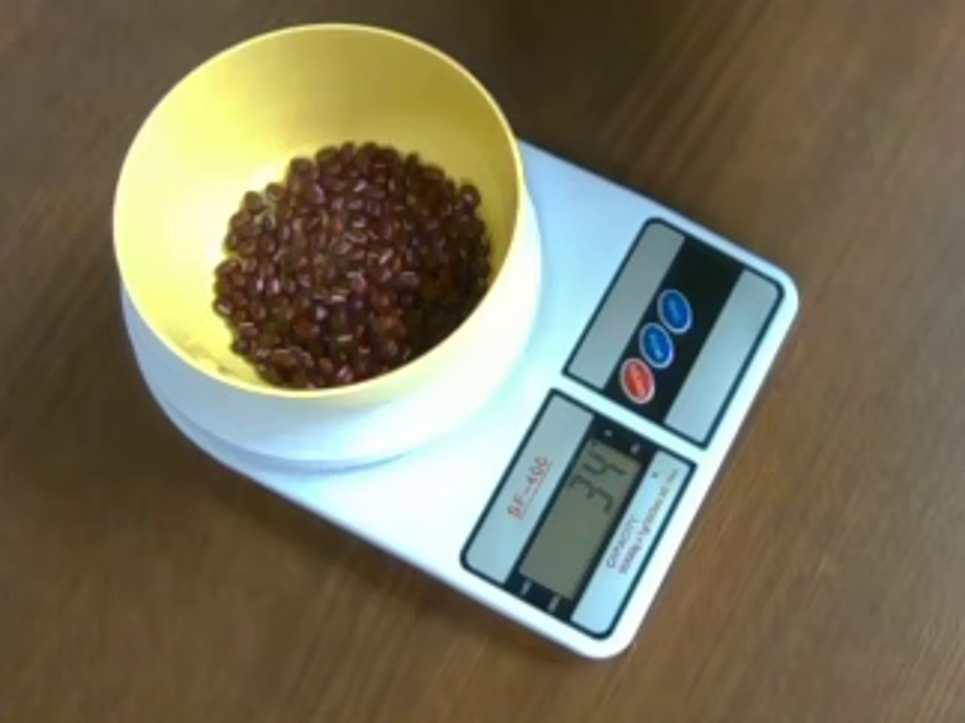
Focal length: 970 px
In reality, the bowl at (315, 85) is 11.9 centimetres wide.
